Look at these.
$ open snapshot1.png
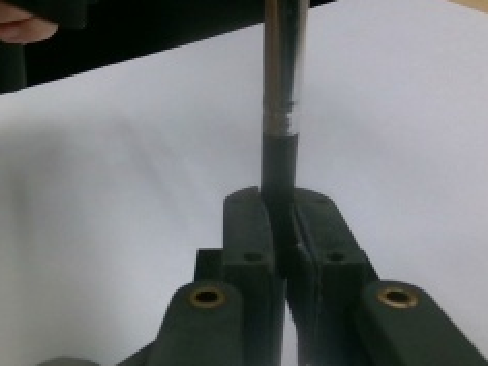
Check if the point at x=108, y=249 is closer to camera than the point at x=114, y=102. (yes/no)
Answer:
yes
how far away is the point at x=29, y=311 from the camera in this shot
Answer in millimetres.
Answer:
Close to 242 mm.
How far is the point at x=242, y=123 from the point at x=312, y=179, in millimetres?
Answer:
93 mm or so.
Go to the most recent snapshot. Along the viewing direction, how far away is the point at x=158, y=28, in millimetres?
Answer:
Approximately 813 mm.
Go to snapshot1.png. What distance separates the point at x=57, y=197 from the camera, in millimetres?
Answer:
Around 320 mm.
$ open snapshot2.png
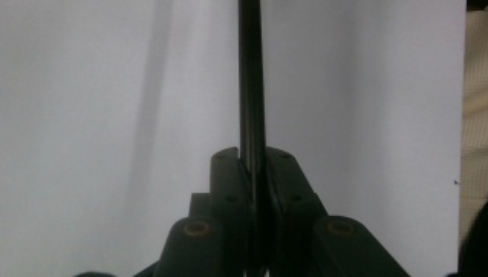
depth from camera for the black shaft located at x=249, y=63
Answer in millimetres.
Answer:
It's about 108 mm away.
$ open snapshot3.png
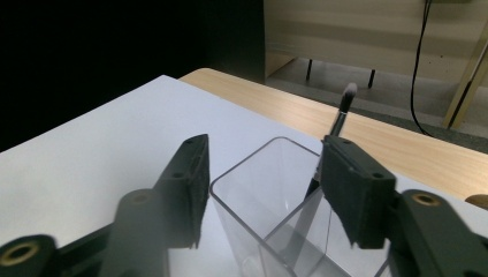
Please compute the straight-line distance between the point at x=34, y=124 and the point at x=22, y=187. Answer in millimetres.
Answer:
Just about 451 mm.
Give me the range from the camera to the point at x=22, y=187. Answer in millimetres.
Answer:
Approximately 316 mm.
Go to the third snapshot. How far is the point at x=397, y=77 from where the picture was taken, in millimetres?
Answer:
Roughly 1593 mm from the viewpoint.
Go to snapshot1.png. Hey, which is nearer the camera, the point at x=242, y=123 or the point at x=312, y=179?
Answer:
Should be the point at x=312, y=179.
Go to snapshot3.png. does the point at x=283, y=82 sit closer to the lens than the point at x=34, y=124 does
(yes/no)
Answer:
no
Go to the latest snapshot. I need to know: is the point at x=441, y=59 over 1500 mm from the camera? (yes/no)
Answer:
no
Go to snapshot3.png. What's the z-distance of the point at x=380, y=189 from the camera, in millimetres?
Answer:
66 mm.
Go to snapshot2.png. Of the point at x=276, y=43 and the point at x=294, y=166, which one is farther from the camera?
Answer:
The point at x=276, y=43 is further away.
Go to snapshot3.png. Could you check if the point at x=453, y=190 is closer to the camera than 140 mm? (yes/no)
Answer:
no
